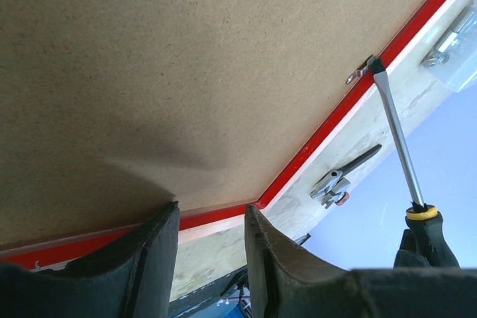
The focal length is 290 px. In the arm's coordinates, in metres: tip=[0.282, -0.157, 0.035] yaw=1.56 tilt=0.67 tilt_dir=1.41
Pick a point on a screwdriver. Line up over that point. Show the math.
Screwdriver: at (424, 218)
Where the gripper would land: (196, 190)
Gap right in the image ~ 0.105 m
Gap up in the image ~ -0.023 m
Image right, in the arm's axes = (cos(yaw), sin(yaw)) = (cos(1.56), sin(1.56)) = (0.011, 1.000)
Image up, in the arm's axes = (-sin(yaw), cos(yaw)) = (-1.000, 0.011)
Move = gap right * image right + gap up * image up = 0.105 * (0.011, 1.000) + (-0.023) * (-1.000, 0.011) = (0.024, 0.105) m
Goal = tip + move = (0.282, -0.157) + (0.024, 0.105) = (0.306, -0.052) m
Distance to move = sqrt(0.024**2 + 0.105**2) = 0.108 m
Lined up to begin with (within 0.02 m)? 0.108 >= 0.02, so no
